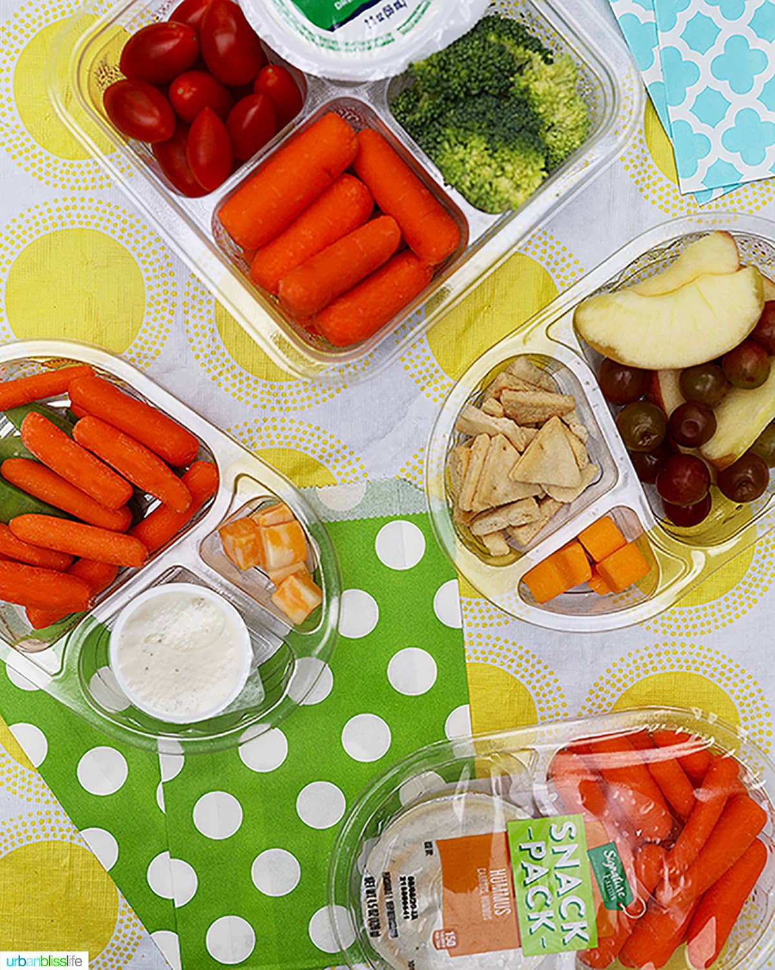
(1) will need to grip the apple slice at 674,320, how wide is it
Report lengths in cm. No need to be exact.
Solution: 3 cm.
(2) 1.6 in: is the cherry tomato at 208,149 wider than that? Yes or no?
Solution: No.
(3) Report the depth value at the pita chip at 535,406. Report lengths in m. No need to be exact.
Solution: 0.53 m.
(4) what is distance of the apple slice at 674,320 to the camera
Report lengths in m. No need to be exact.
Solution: 0.51 m.
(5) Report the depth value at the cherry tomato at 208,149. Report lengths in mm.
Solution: 507 mm.
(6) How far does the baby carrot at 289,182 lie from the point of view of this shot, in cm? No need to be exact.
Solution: 51 cm.
